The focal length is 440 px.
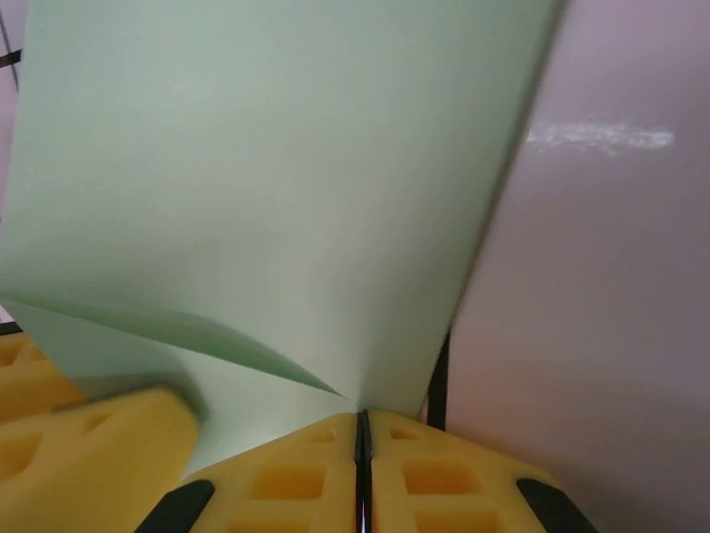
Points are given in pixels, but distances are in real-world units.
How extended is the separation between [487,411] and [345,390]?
0.032m

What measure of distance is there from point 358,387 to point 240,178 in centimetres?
5.0

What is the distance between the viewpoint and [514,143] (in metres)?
0.061

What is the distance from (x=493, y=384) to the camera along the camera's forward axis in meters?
0.074

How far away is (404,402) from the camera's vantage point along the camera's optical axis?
0.088 m

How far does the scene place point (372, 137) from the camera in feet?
0.247

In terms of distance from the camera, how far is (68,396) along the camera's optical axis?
0.342 feet

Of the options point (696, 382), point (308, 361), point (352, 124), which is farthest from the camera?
point (308, 361)

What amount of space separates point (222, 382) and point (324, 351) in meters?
0.029

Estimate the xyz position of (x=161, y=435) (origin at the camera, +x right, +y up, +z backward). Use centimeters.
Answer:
(-4.0, -3.5, -8.9)

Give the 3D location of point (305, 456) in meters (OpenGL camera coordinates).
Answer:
(-0.008, -0.031, -0.070)

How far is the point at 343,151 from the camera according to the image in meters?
0.079

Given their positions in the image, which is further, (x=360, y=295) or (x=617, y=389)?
(x=360, y=295)

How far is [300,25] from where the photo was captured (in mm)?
76

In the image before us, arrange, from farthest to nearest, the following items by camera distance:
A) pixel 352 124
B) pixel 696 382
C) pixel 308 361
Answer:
pixel 308 361, pixel 352 124, pixel 696 382

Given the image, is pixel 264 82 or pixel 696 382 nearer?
pixel 696 382

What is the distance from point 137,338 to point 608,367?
0.100 m

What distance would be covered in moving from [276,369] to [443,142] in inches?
2.49

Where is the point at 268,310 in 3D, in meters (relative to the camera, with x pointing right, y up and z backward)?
(-0.019, -0.010, -0.098)

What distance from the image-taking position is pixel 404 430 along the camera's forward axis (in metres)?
0.079

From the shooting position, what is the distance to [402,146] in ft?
0.238

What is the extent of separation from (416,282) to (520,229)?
0.069ft

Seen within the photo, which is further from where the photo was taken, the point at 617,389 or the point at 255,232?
the point at 255,232
